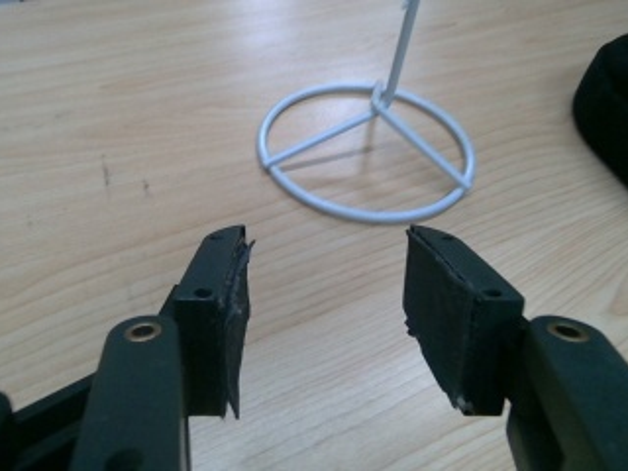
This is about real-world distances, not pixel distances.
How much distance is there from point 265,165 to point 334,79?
0.120m

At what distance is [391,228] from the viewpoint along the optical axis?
0.236 meters

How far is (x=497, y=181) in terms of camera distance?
0.882 ft

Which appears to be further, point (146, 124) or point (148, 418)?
point (146, 124)

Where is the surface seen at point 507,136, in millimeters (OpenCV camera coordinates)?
(132, -68, 301)

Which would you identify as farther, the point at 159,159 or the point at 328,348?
the point at 159,159

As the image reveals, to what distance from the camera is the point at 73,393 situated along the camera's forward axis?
6.3cm

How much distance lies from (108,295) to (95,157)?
105mm

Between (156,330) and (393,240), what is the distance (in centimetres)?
17.7

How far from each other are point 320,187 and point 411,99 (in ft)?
0.377

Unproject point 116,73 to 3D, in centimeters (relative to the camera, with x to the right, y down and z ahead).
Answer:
(-15.3, -12.6, 31.8)

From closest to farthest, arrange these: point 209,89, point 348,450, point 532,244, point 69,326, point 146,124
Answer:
point 348,450, point 69,326, point 532,244, point 146,124, point 209,89

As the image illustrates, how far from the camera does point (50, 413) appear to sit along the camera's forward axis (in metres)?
0.060

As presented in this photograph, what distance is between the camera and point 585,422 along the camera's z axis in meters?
0.052

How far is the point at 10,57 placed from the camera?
0.323m

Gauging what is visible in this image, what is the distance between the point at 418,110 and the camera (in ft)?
1.020

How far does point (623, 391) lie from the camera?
57 millimetres
